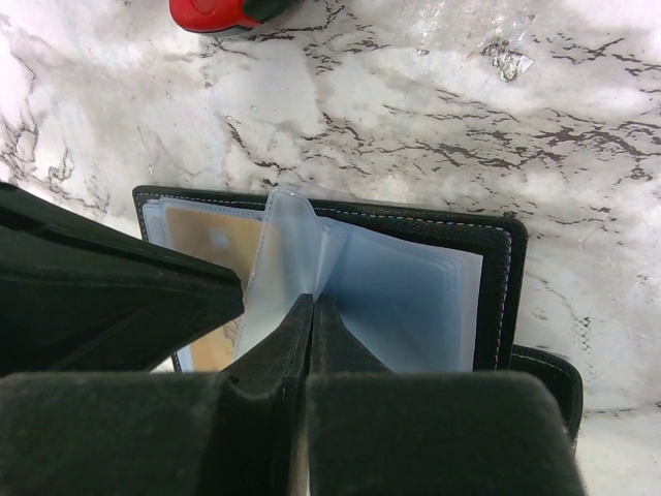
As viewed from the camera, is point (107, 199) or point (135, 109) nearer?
point (135, 109)

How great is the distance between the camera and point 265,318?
157 mm

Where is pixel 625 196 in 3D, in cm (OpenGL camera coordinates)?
(7.1, 1.3, -9.7)

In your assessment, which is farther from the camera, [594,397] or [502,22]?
[594,397]

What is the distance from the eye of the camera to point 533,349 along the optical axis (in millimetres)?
122

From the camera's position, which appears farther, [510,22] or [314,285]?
[314,285]

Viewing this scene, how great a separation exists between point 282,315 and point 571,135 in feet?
0.35

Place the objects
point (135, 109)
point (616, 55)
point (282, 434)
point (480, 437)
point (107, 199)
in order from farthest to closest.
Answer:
1. point (107, 199)
2. point (135, 109)
3. point (616, 55)
4. point (282, 434)
5. point (480, 437)

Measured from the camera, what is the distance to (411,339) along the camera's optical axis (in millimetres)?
125

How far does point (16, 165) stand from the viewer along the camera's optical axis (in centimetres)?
22.7

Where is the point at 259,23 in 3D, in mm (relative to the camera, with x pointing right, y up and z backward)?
(-20, 63, -112)

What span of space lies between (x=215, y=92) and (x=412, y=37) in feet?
0.24

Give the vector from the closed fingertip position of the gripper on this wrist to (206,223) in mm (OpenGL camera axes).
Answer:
(-43, 30, -6)

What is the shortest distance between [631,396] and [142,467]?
132mm

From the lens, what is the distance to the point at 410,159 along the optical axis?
11.9 centimetres

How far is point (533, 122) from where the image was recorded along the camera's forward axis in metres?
0.10

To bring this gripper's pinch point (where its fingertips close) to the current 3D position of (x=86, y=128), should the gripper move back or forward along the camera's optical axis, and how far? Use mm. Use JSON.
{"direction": "forward", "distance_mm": 36}

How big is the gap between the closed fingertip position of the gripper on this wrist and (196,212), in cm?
5.8

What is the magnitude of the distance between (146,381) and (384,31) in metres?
0.11

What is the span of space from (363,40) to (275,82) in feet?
0.11

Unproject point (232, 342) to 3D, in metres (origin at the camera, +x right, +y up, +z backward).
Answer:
(-0.044, -0.041, -0.178)

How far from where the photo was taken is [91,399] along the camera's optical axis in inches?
1.28

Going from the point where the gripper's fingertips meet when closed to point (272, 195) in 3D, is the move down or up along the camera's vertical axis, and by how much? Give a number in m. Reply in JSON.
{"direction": "up", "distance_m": 0.039}

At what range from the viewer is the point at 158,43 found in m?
0.15

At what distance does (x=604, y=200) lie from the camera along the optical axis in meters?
0.10

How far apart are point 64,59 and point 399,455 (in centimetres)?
21.4

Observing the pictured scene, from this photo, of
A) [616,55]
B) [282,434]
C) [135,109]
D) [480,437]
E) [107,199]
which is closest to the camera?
[480,437]
